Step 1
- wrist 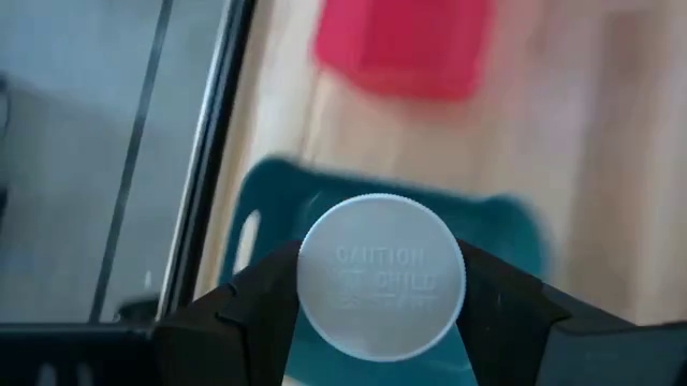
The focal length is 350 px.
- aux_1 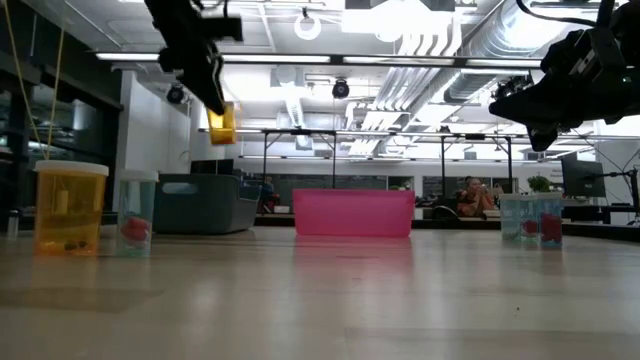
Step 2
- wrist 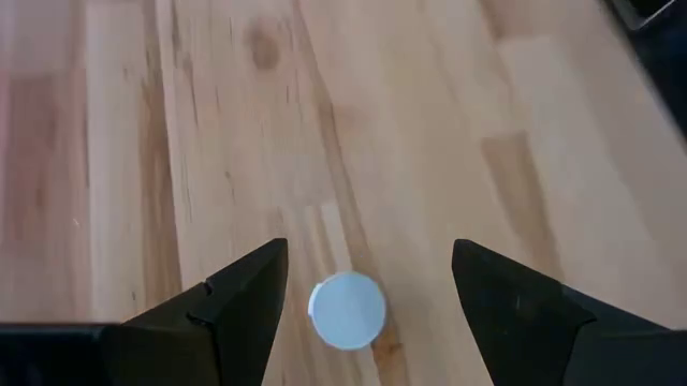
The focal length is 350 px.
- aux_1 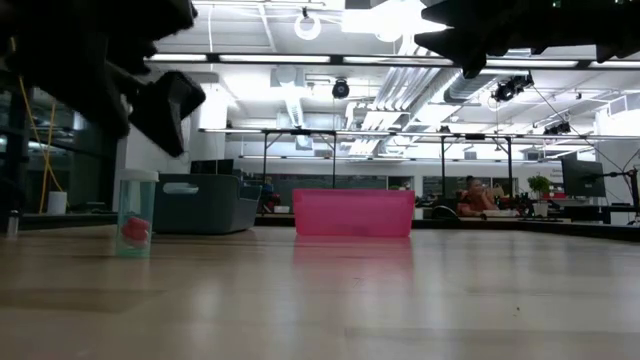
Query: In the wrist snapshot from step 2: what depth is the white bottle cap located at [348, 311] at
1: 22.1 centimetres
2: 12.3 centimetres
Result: 2
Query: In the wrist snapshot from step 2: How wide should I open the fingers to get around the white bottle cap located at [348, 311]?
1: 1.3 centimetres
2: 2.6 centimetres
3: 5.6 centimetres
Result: 2
